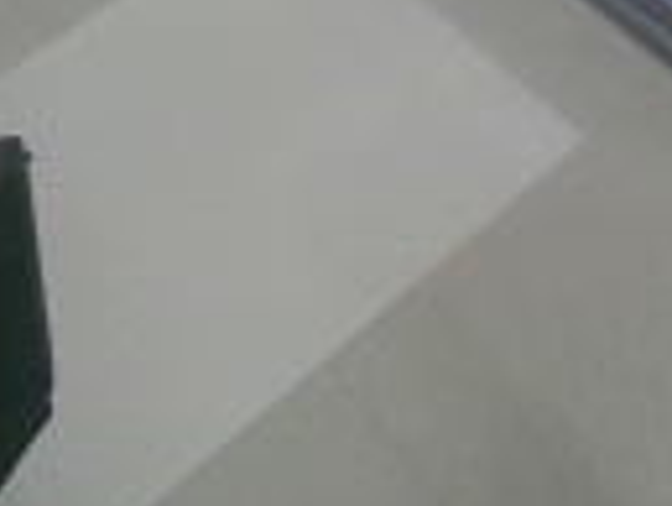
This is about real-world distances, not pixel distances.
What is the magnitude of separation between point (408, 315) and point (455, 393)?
1.8 centimetres

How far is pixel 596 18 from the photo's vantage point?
23.0 centimetres

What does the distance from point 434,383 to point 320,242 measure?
1.46 inches

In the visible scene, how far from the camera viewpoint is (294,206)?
8.95 inches

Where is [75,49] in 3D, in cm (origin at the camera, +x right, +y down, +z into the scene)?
(-5.7, -4.6, 25.8)

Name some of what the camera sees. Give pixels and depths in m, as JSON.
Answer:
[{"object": "white paper sheet", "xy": [153, 190], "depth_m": 0.237}]

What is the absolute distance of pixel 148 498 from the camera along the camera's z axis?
0.684 feet

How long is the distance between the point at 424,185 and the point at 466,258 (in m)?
0.018

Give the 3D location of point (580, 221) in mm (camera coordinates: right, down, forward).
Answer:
(46, -6, 211)

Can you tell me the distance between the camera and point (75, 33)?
0.260m

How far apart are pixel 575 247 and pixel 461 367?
0.101 feet

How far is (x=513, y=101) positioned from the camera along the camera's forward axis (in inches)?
8.88

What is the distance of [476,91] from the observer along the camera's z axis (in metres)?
0.229

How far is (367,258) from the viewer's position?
21.8cm

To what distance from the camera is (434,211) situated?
0.219 meters
